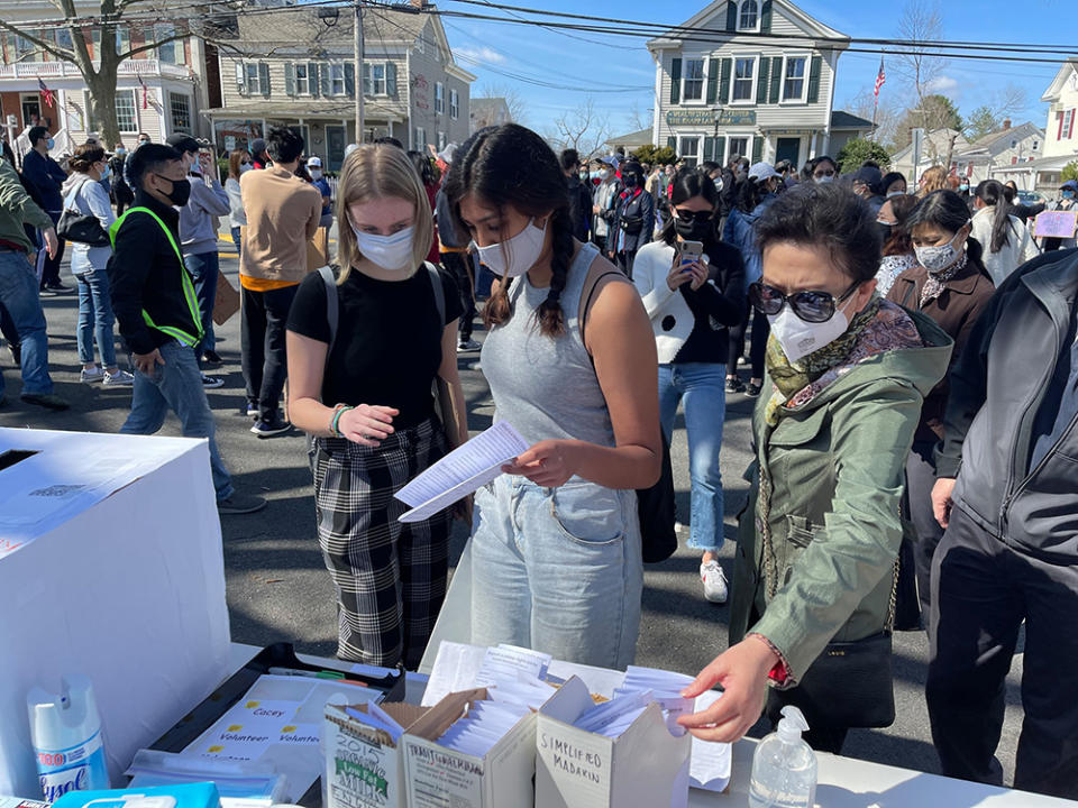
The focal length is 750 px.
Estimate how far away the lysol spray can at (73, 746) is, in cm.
109.5
